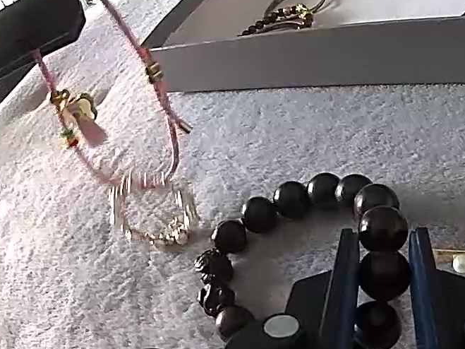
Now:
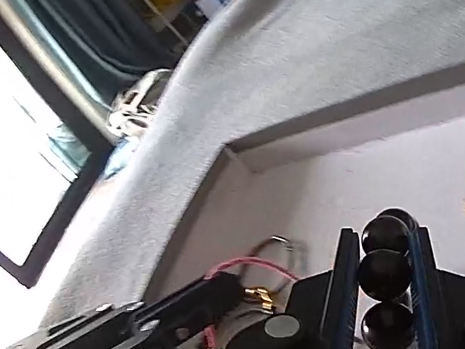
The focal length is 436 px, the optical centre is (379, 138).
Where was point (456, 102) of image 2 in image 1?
out of view
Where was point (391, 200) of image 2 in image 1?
out of view
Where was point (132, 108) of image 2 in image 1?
out of view
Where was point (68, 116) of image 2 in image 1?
out of view
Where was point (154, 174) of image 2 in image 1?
out of view
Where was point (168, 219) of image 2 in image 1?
out of view
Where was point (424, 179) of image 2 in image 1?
out of view
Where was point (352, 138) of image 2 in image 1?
out of view
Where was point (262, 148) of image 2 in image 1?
out of view
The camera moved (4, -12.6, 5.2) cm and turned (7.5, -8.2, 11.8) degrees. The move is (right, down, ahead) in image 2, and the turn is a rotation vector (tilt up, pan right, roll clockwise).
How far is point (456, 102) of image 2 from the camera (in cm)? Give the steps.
Same point in image 1: out of view, so can't triangulate
Estimated depth ≈ 25.4 cm
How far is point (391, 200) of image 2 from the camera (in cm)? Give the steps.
Same point in image 1: out of view, so can't triangulate
Estimated depth ≈ 24.4 cm
